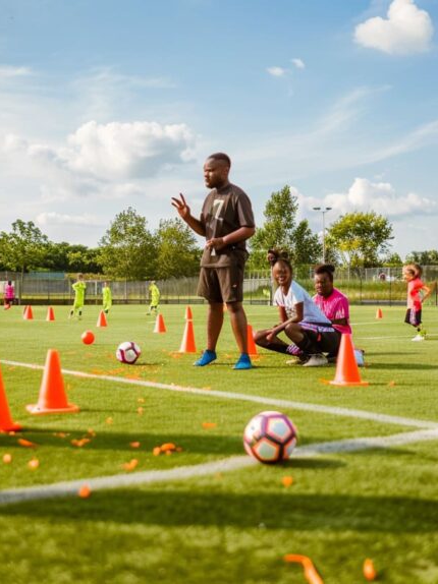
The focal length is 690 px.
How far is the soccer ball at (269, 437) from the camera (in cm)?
341.2
